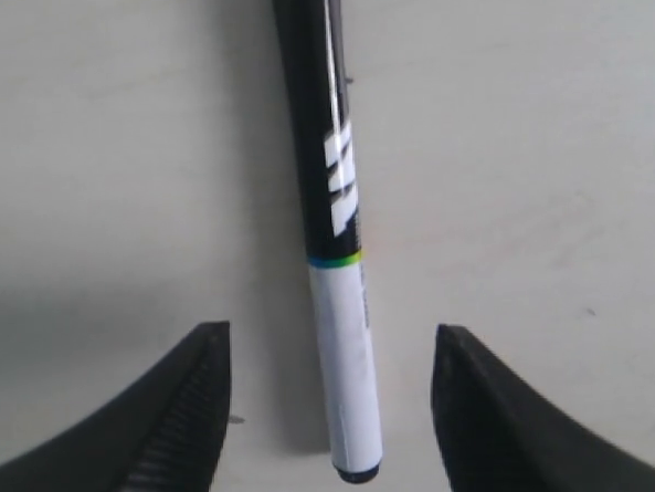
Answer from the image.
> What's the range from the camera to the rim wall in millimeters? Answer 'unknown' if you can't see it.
unknown
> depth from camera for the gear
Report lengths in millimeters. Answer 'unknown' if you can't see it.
unknown
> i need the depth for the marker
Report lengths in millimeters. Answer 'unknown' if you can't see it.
About 147 mm from the camera.
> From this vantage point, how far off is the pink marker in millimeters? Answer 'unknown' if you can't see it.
unknown
